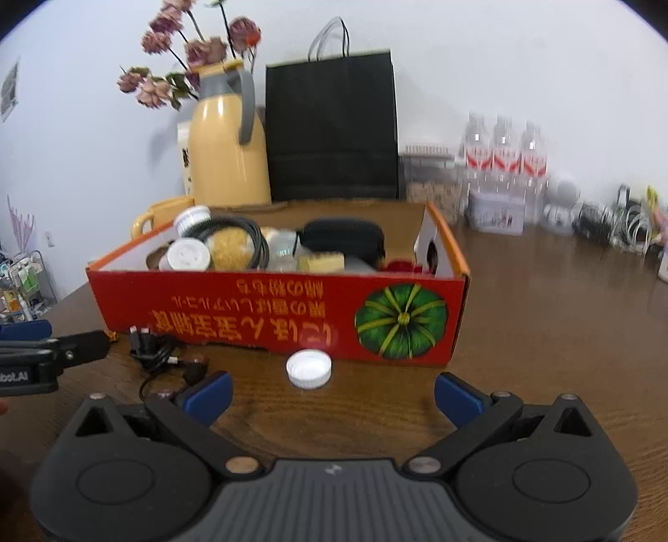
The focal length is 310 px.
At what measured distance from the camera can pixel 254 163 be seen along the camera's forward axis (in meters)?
0.460

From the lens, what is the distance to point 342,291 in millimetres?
187

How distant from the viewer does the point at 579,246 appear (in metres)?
0.444

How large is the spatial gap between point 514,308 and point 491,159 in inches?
15.61

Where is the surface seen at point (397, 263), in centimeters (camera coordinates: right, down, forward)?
(5.6, -3.4, 27.3)

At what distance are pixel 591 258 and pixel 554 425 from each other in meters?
0.515

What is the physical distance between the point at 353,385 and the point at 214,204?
1.328 ft

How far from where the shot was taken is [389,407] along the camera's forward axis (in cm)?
17.9

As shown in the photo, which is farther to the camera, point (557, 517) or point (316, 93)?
point (316, 93)

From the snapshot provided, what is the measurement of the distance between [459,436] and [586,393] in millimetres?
185

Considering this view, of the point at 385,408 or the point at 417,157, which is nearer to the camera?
the point at 385,408

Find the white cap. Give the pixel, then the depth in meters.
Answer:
[309, 368], 0.200 meters

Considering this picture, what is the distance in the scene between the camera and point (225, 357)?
224mm

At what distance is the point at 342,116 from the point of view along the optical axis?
1.606 ft

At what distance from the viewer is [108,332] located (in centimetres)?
26.1

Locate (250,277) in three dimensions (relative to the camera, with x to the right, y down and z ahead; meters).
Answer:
(-0.054, -0.015, 0.192)

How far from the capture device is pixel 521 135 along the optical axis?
0.492 metres

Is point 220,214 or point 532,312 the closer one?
point 532,312
